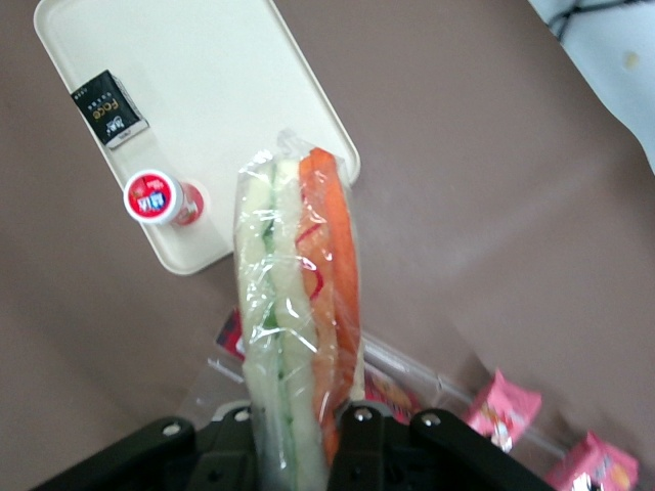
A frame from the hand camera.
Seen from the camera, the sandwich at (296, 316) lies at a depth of 0.118 meters.
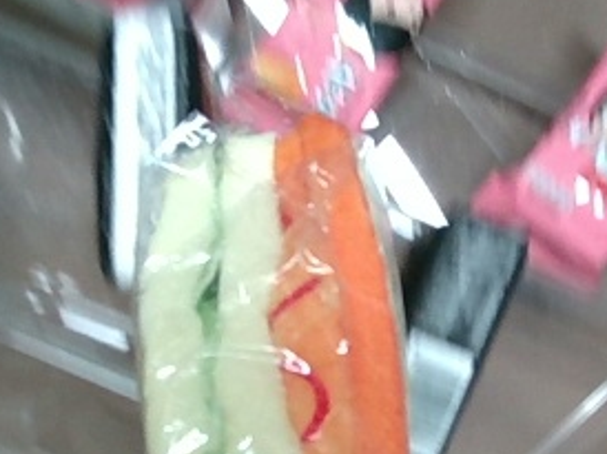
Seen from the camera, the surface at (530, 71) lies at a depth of 0.392 meters.
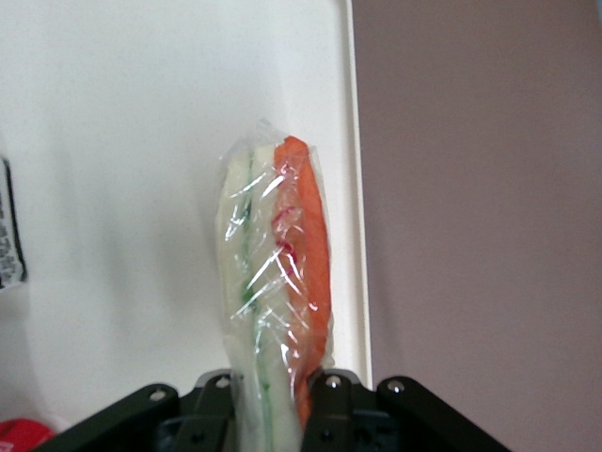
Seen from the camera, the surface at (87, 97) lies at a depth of 0.216 meters.
